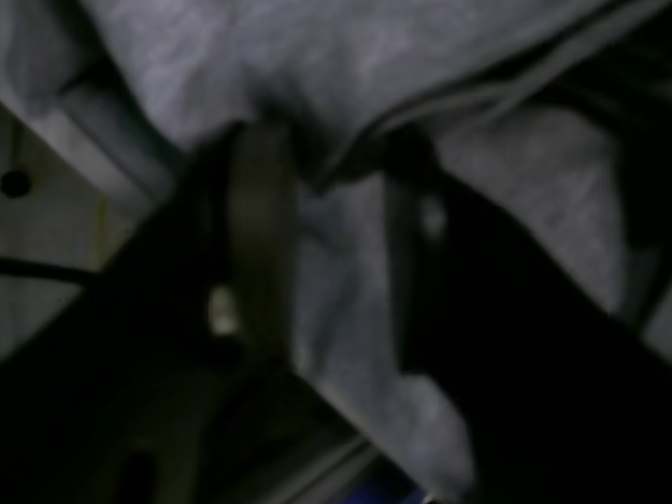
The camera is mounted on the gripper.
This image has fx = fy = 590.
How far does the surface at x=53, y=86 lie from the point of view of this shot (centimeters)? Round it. ~19 cm
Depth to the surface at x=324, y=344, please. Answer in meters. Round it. ~0.14 m
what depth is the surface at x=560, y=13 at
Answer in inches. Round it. ~4 in
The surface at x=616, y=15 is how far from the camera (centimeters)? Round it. ~9 cm
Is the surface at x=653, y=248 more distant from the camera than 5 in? No
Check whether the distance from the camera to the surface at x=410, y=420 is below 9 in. Yes
